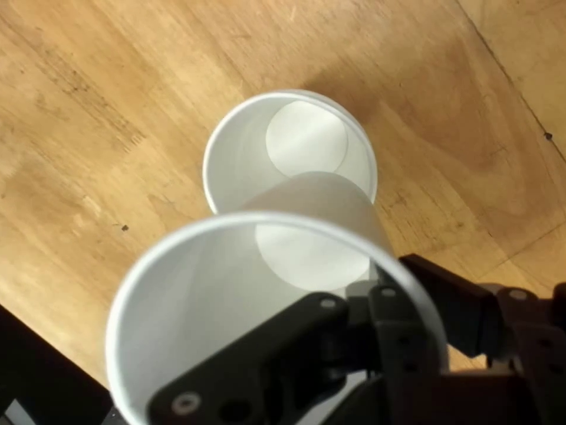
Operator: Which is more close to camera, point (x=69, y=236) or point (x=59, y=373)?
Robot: That's point (x=69, y=236).
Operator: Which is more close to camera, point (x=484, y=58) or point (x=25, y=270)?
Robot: That's point (x=484, y=58).
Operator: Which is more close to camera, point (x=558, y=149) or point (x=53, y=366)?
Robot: That's point (x=558, y=149).
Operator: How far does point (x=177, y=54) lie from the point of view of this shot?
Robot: 32.1 centimetres, roughly.
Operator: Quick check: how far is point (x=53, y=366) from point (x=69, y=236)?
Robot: The distance is about 86.3 centimetres.
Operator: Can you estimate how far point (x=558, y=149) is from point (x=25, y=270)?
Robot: Somewhere around 45.7 centimetres.
